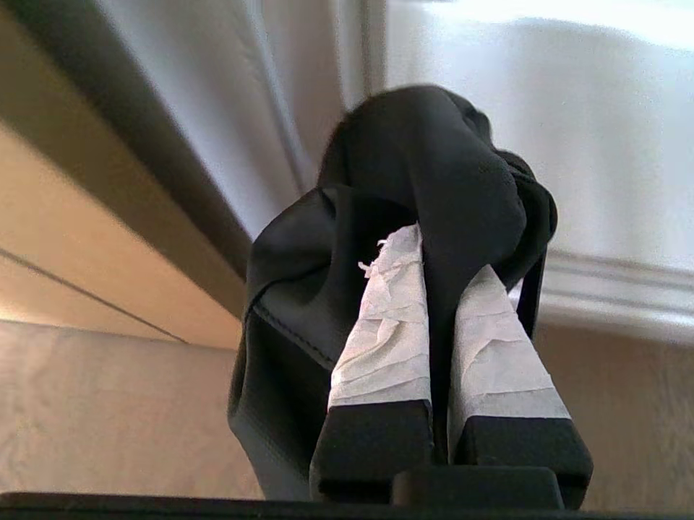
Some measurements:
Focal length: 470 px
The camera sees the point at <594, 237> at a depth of 76.2 cm.
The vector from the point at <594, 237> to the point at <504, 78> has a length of 35.8 cm.
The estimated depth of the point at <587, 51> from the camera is 90.3 cm.
